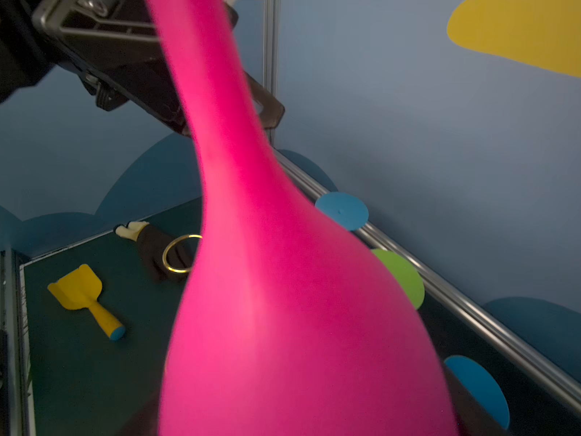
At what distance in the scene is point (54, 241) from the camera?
690 mm

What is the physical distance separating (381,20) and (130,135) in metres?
0.657

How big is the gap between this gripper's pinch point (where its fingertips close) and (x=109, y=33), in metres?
0.176

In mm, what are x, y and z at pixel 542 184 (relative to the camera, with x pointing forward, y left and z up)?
(377, -416, 51)

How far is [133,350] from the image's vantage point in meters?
0.497

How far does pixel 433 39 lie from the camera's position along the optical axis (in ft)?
1.356

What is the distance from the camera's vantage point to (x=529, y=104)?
0.352 m

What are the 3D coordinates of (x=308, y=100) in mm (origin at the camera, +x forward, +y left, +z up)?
(705, -55, 329)

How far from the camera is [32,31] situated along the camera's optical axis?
0.547ft

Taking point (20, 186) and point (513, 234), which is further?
point (20, 186)

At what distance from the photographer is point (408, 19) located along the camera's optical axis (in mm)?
431

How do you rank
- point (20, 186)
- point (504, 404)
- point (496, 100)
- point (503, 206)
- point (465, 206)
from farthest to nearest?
point (20, 186) → point (465, 206) → point (503, 206) → point (496, 100) → point (504, 404)

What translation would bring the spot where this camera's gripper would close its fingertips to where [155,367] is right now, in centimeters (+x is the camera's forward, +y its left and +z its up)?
(38.2, 24.7, -21.0)

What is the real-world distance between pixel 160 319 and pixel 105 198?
1.267ft

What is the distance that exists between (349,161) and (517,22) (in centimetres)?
40.3

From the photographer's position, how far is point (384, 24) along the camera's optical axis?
0.466m

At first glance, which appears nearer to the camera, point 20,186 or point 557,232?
point 557,232

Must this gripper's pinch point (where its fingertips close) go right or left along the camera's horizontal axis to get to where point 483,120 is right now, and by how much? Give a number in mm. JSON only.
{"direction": "right", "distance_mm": 338}

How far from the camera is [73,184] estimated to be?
0.638 meters

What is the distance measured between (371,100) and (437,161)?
0.655 feet

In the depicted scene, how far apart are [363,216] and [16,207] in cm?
77.8

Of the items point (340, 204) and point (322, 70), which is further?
point (322, 70)

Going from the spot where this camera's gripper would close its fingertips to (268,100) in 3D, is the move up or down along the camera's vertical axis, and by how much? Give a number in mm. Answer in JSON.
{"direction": "up", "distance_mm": 133}

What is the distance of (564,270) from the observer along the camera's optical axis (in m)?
0.400

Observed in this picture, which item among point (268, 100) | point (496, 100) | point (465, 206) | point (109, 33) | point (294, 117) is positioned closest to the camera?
point (109, 33)

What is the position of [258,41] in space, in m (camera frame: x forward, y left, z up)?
(0.711, 0.094, 0.499)

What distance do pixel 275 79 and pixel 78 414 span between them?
0.849 metres
